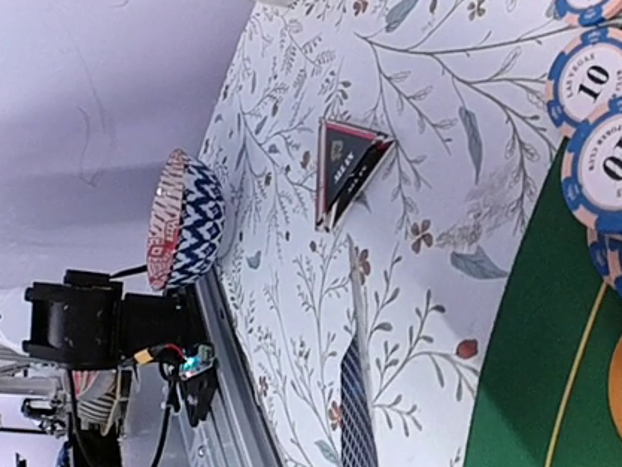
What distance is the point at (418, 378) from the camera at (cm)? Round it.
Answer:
20 cm
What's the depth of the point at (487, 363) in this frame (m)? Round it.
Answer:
0.16 m
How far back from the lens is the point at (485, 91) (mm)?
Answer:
188 mm
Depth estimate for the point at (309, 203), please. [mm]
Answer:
306 mm
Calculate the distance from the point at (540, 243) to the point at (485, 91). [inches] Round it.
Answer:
3 in
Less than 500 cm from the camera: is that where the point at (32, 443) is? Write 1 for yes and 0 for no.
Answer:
1
